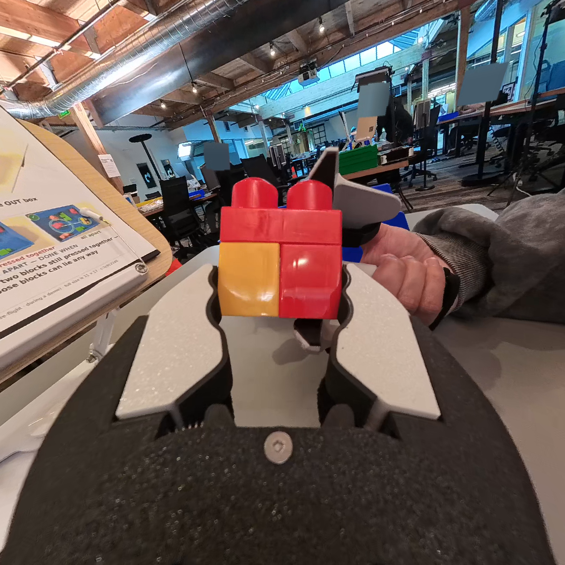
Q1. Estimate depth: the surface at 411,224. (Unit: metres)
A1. Maybe 0.525m.

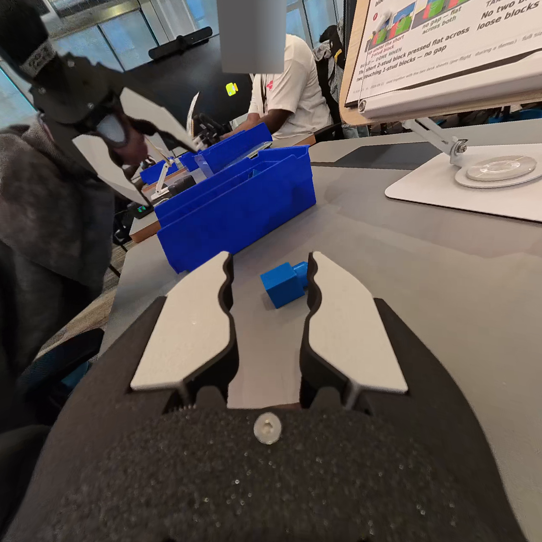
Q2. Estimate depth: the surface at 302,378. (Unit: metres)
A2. Maybe 0.187m.

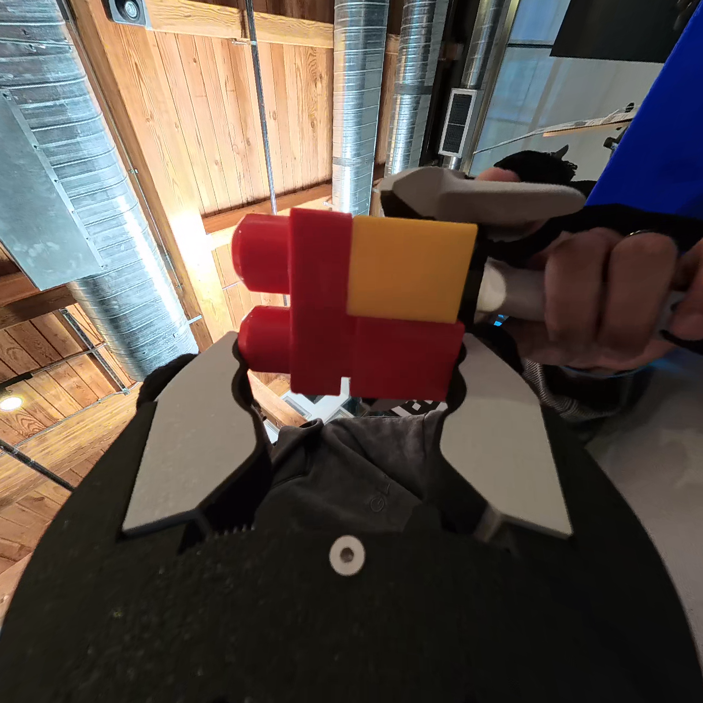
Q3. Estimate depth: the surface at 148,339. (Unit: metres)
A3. Maybe 1.867m.

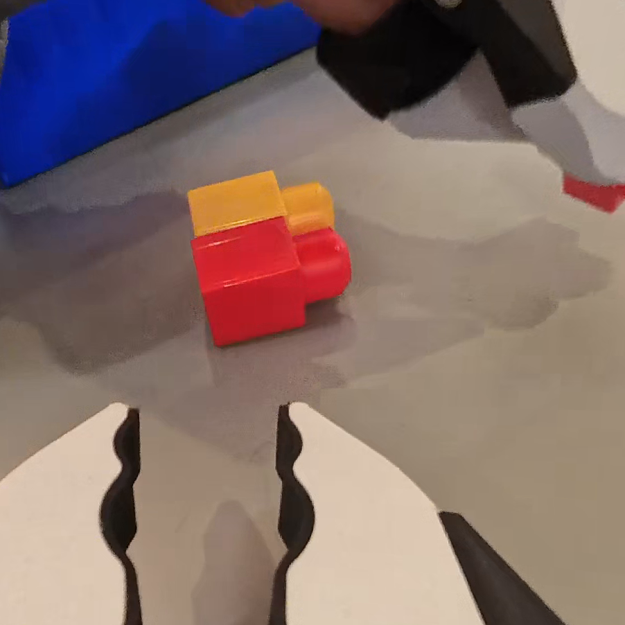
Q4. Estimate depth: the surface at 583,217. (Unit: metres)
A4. Maybe 0.274m.

